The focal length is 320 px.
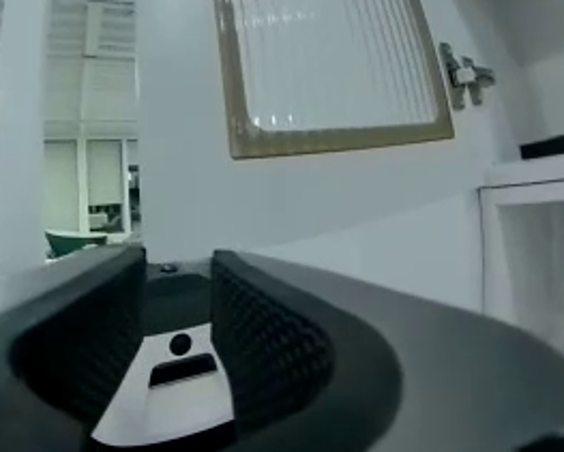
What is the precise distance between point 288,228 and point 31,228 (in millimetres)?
1443

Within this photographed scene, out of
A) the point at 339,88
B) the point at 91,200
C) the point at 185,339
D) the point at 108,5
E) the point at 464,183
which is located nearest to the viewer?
the point at 339,88

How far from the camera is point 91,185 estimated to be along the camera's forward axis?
4.40 m

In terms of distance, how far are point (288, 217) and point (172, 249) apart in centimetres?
6.4

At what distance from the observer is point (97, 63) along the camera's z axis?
2.33 m

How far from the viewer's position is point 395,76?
0.762 feet

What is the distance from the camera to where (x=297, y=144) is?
0.606ft

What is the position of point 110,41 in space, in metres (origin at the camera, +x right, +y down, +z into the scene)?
(-1.335, -1.404, 2.025)

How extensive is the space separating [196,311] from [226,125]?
0.69m

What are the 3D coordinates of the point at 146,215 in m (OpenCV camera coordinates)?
(-0.061, -0.002, 0.146)

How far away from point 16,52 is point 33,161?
1.718ft

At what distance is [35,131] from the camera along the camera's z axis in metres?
1.10

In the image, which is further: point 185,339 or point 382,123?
point 185,339

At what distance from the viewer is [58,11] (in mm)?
1447

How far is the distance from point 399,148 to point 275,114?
0.345ft

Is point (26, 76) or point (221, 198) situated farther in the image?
point (26, 76)

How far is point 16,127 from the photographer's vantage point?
104.7cm

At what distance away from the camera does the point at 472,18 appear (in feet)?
1.04

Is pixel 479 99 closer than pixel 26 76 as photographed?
Yes

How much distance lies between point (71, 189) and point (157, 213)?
16.753 feet

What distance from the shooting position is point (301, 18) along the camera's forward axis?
0.18 m

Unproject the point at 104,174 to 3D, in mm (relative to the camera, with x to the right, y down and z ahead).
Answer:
(-2679, -645, 4483)

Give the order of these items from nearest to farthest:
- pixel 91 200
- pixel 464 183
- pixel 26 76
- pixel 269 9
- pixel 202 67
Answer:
pixel 202 67, pixel 269 9, pixel 464 183, pixel 26 76, pixel 91 200
